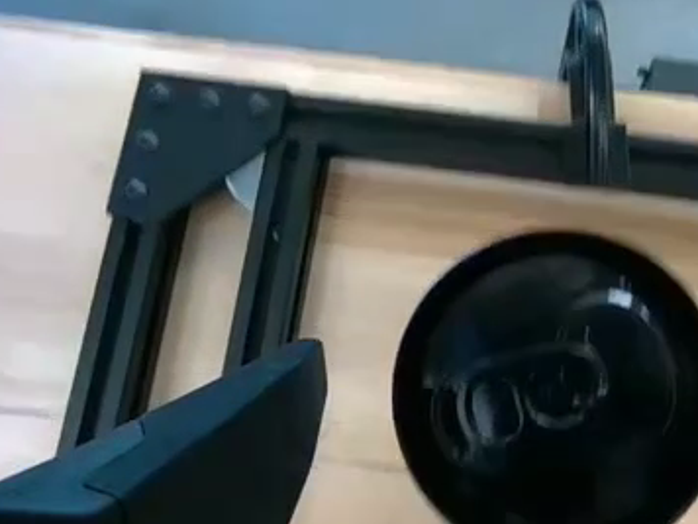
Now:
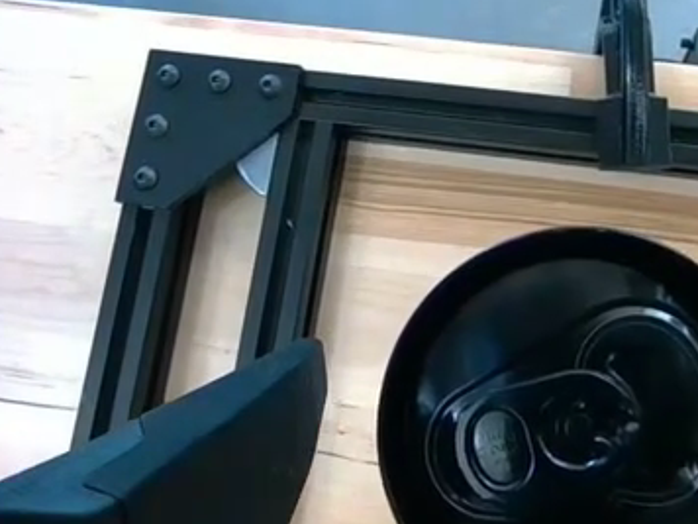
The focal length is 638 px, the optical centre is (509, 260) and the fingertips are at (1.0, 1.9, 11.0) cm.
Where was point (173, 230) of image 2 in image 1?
[162, 241]
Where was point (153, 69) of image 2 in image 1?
[145, 89]
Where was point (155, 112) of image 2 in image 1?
[147, 130]
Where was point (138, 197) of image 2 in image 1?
[127, 209]
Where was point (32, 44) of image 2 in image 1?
[19, 62]
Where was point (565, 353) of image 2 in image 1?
[547, 332]
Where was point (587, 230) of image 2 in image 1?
[559, 234]
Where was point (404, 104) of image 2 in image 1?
[384, 127]
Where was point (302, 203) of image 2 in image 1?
[288, 216]
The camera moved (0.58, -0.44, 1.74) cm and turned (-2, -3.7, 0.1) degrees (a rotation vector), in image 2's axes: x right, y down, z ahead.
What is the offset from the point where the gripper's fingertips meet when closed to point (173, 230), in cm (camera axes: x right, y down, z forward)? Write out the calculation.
Match in image 1: (162, 241)
Lens distortion: small
Without the rotation = (162, 241) rotated by (2, 3.7, -0.1) degrees = (213, 220)
Shift in x = 213 - 173 = 40 px
Pixels from centre = 213 - 509 = -296 px
Depth = (focal length * move right - pixels from centre * move ahead) / shift = (638 * 0.58 - (-296) * 1.74) / 40 = (370.04 - (-515.04)) / 40 = 885.08 / 40 = 22.1 cm
Right of the camera: about -11.8 cm
Down from the camera: about -1.0 cm
From the fingertips = (right, down, depth) - fingertips = (-11.8, -1.0, 22.1) - (1.0, 1.9, 11.0) = (-12.8, -2.9, 11.1) cm
Between the fingers? no
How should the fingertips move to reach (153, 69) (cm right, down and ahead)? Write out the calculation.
Match in image 1: (145, 89)
Lens distortion: small
Without the rotation = (145, 89) rotated by (2, 3.7, -0.1) degrees = (194, 72)
Shift in x = 194 - 153 = 41 px
Pixels from centre = 194 - 509 = -315 px
Depth = (focal length * move right - pixels from centre * move ahead) / shift = (638 * 0.58 - (-315) * 1.74) / 41 = (370.04 - (-548.1)) / 41 = 918.14 / 41 = 22.4 cm
Right of the camera = (x - centre x) * depth / focal length = (153 - 509) * 22.4 / 638 = -12.5 cm
Down from the camera = (y - centre y) * depth / focal length = (69 - 260) * 22.4 / 638 = -6.7 cm
From the fingertips = (right, down, depth) - fingertips = (-12.5, -6.7, 22.4) - (1.0, 1.9, 11.0) = (-13.5, -8.6, 11.4) cm
Between the fingers? no
